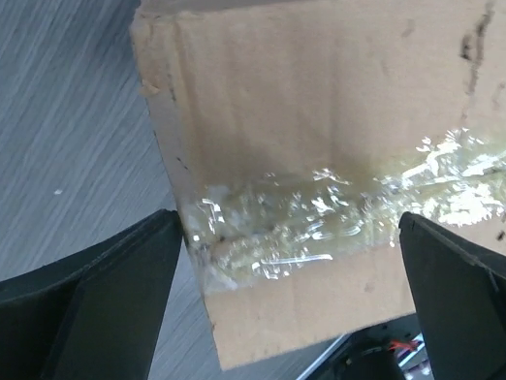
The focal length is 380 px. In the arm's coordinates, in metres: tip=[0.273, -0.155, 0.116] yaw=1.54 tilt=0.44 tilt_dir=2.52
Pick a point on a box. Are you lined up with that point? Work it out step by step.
Box: pixel (296, 74)
Where the gripper would land: (290, 217)
Gap right in the picture ≈ 0.000 m
Gap up in the picture ≈ 0.058 m
Picture right, in the arm's axes = (cos(yaw), sin(yaw)) = (cos(1.54), sin(1.54)) = (0.031, 1.000)
Picture up, in the arm's axes = (-sin(yaw), cos(yaw)) = (-1.000, 0.031)
Move = gap right × picture right + gap up × picture up = 0.000 × (0.031, 1.000) + 0.058 × (-1.000, 0.031) = (-0.058, 0.002) m
Goal = tip + move = (0.273, -0.155) + (-0.058, 0.002) = (0.215, -0.153) m
Distance to move = √((-0.058)² + 0.002²) = 0.058 m
Lined up (within 0.02 m)? 0.058 ≥ 0.02, so no
